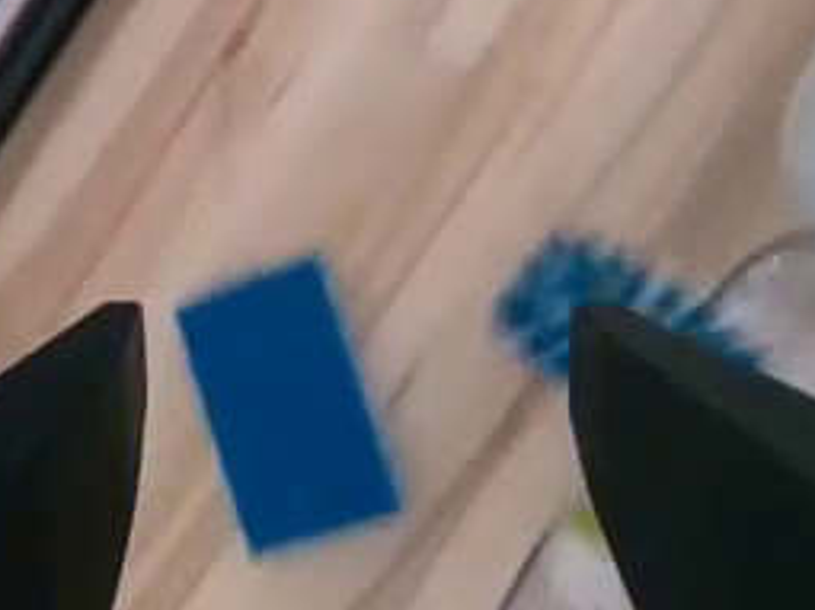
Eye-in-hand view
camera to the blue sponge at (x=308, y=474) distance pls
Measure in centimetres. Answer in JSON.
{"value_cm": 40.1}

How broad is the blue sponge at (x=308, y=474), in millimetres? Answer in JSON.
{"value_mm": 62}

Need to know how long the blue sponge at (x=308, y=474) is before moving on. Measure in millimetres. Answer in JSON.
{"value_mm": 102}

